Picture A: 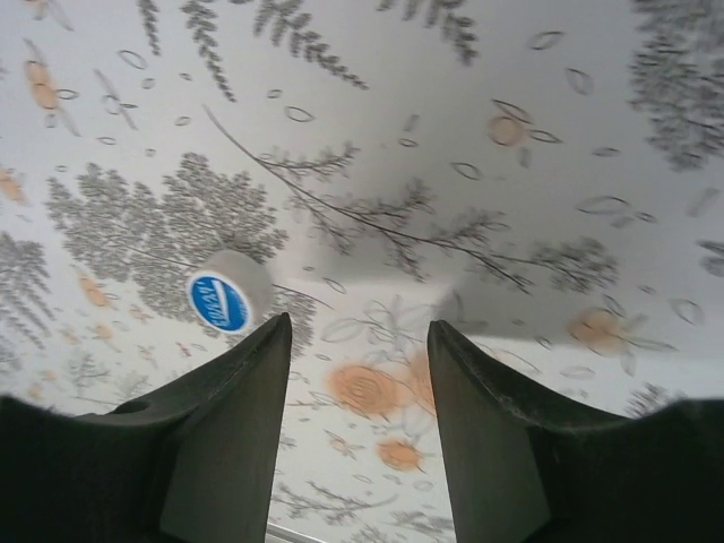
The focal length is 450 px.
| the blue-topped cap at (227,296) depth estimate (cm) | 16.0 |
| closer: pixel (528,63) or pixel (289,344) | pixel (528,63) |
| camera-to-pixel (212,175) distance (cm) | 15.4 |
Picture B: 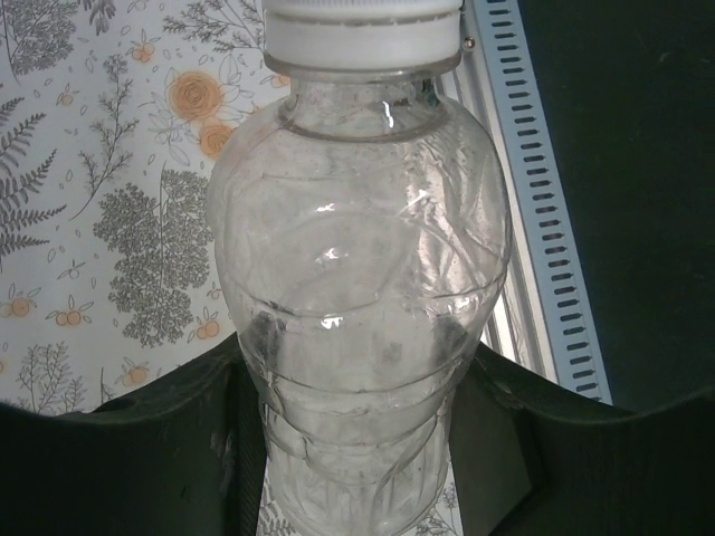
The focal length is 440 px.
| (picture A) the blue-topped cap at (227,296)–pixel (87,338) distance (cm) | 13.4 |
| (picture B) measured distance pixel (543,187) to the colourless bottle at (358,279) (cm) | 33.2 |
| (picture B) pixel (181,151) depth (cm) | 32.9 |
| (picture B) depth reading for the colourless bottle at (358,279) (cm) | 7.1 |
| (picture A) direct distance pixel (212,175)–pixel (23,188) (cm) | 10.6 |
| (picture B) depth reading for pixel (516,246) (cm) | 34.8 |
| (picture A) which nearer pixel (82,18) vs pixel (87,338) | pixel (82,18) |
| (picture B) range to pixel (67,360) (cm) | 30.4 |
